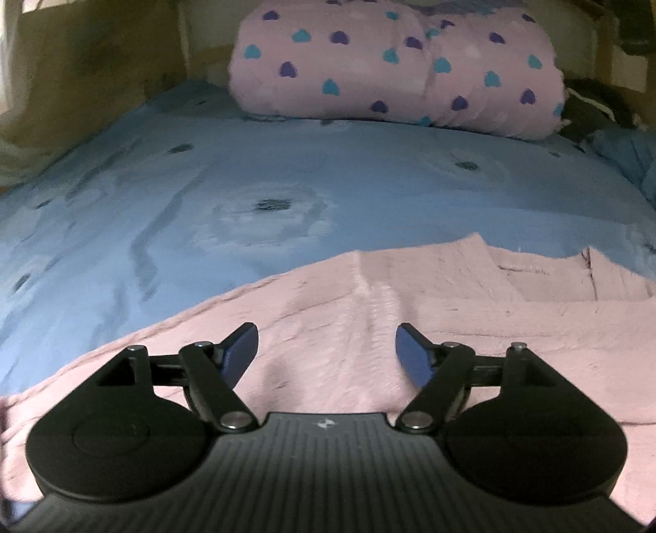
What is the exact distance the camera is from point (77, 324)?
0.708 feet

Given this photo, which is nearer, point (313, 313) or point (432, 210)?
point (313, 313)

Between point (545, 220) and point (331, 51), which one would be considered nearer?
point (545, 220)

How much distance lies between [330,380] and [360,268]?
0.103m

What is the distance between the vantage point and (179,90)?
1103mm

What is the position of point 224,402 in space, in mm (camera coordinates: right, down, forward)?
(-26, 36, 67)

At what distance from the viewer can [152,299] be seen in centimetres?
25.0

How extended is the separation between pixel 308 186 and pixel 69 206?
457 mm

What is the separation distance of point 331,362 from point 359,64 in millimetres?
640

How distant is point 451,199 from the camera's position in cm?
37.9

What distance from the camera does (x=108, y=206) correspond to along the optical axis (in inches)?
15.80

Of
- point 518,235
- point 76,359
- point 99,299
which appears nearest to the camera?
point 76,359

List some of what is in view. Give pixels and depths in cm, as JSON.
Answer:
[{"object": "pale pink garment", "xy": [410, 312], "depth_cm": 22.7}]

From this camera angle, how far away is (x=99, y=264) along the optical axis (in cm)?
28.9

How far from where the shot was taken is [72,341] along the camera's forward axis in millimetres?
199

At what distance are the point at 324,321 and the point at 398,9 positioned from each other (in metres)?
0.785

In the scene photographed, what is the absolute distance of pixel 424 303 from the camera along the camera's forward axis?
0.233 m

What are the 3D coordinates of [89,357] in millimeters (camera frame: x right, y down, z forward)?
(-198, 83, 185)
